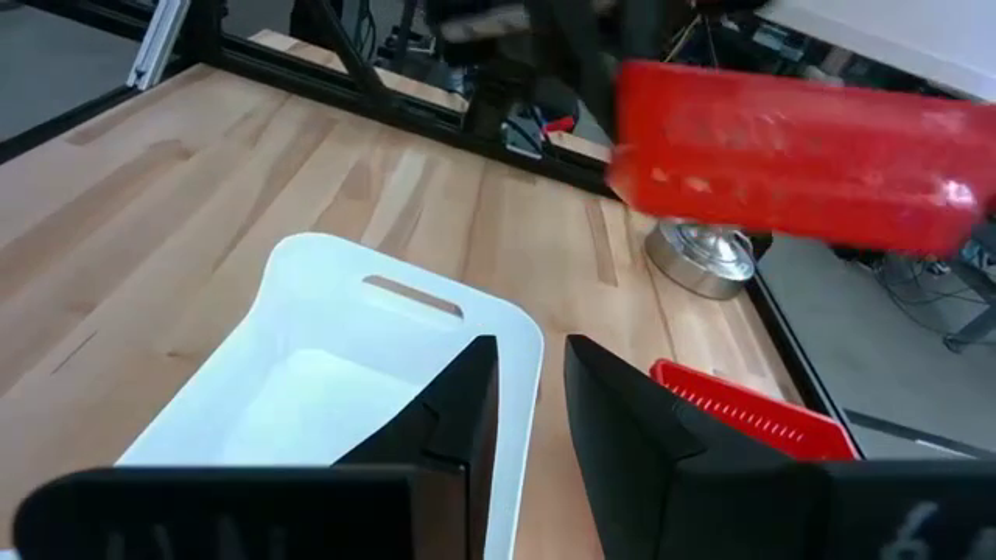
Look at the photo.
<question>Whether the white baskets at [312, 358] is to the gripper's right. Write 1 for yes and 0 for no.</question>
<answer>0</answer>
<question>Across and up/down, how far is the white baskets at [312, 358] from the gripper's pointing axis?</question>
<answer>left by 4.5 inches, then down by 3.5 inches</answer>
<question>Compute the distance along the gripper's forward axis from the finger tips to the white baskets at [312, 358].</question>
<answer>approx. 6.3 inches</answer>
